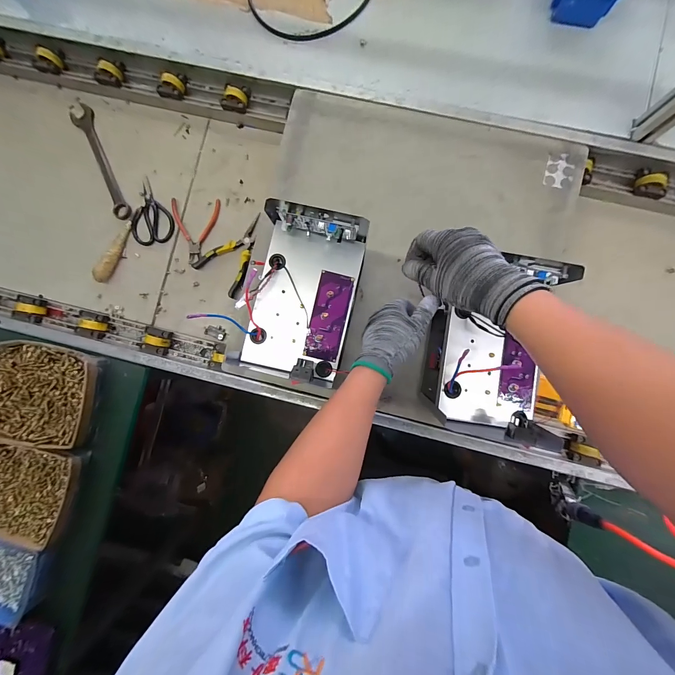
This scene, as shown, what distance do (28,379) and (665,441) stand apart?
886mm

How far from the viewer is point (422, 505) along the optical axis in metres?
0.340

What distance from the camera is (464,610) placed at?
0.213 metres

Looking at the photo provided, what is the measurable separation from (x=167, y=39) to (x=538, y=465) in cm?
114.0

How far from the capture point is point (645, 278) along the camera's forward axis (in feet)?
2.181

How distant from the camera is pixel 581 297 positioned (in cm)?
67.5

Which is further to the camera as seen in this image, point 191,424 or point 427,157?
point 191,424

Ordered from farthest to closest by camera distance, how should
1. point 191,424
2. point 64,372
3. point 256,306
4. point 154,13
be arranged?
point 191,424 → point 154,13 → point 64,372 → point 256,306

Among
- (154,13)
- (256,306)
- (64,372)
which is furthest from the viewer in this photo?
(154,13)

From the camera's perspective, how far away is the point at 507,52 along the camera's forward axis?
60.9 centimetres

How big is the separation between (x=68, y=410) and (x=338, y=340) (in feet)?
1.694

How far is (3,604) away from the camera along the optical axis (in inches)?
21.90

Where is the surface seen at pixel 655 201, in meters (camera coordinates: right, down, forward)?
(0.649, -0.278, 0.631)

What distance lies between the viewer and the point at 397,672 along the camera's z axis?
0.171 metres

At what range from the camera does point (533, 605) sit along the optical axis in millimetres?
217

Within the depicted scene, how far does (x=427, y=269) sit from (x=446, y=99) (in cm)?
47.6

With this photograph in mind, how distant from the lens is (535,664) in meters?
0.178

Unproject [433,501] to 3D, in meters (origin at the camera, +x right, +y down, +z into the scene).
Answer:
(0.107, 0.183, 0.346)

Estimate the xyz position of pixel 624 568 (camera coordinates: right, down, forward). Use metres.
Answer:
(0.491, 0.395, 0.529)

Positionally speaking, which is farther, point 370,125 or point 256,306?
point 370,125

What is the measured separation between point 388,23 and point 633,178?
594 mm

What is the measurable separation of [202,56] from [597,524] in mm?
1124

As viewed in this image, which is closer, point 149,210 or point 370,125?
point 370,125
